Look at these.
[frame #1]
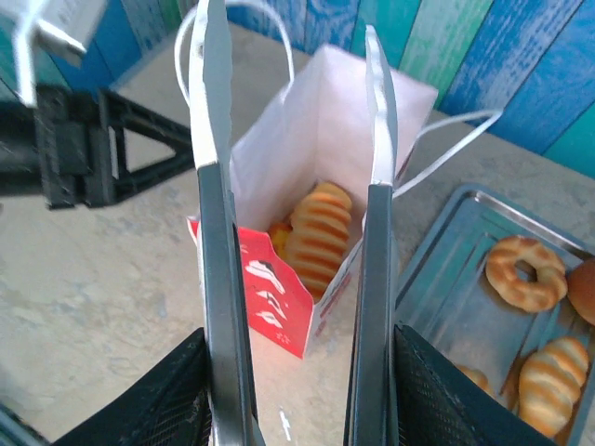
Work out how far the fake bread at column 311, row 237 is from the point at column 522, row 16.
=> ~16.6 inches.
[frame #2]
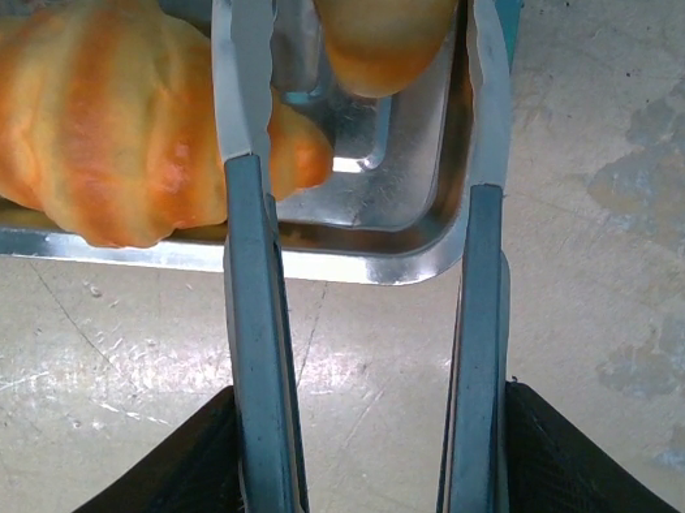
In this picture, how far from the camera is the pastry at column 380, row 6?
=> ~5.8 inches.
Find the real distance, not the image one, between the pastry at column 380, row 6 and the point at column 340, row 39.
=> ~0.6 inches.
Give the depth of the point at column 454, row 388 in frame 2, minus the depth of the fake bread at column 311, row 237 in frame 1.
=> -12.0 inches.
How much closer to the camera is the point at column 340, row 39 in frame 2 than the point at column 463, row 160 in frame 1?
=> 17.3 inches.
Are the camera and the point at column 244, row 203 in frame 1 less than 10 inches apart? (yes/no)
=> No.
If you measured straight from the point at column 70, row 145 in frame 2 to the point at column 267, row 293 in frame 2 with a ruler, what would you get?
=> ~3.6 inches.
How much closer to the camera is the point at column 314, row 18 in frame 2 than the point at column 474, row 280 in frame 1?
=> 12.7 inches.
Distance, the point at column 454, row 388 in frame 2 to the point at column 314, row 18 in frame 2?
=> ~5.8 inches.
